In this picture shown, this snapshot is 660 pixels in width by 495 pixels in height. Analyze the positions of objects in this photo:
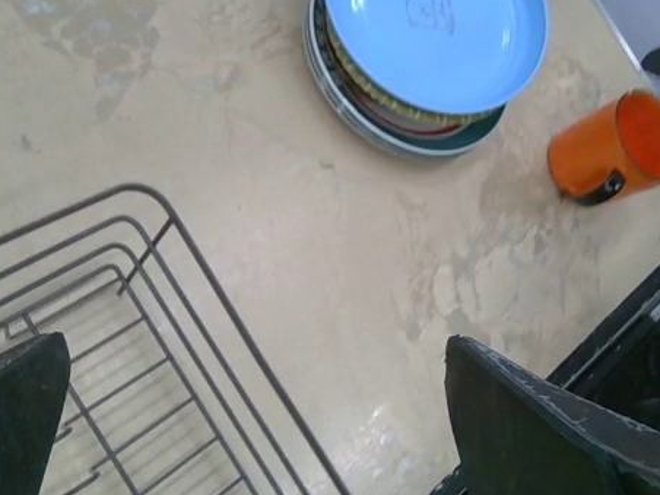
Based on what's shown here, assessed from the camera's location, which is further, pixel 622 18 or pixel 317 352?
pixel 622 18

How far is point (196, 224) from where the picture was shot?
45.5cm

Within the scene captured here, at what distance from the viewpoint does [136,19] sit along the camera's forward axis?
0.474 meters

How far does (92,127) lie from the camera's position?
0.438 meters

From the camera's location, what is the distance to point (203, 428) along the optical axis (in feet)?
1.378

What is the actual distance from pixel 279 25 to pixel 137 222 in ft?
0.718

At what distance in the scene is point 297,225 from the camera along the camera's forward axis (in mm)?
492

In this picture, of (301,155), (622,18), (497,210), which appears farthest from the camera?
(622,18)

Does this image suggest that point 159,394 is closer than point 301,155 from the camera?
Yes

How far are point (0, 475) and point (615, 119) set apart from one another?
0.563 metres

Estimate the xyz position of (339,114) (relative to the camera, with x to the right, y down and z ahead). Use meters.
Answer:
(0.007, -0.113, 0.536)

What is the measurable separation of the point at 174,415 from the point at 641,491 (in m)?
0.380

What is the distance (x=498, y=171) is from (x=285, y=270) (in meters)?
0.244

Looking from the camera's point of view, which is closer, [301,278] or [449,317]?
[301,278]

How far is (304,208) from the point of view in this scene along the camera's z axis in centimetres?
49.8

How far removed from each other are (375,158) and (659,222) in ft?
1.123

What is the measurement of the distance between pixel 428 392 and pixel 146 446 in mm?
224

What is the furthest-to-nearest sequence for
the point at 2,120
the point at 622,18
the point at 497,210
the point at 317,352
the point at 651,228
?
1. the point at 622,18
2. the point at 651,228
3. the point at 497,210
4. the point at 317,352
5. the point at 2,120

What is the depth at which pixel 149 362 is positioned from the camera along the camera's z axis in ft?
1.361

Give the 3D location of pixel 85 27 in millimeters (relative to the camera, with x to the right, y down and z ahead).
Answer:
(-182, -164, 454)

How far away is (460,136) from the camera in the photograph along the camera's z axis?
544 millimetres

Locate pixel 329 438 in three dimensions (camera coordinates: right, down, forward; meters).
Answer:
(-0.001, 0.139, 0.459)

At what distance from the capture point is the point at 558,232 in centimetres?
61.5
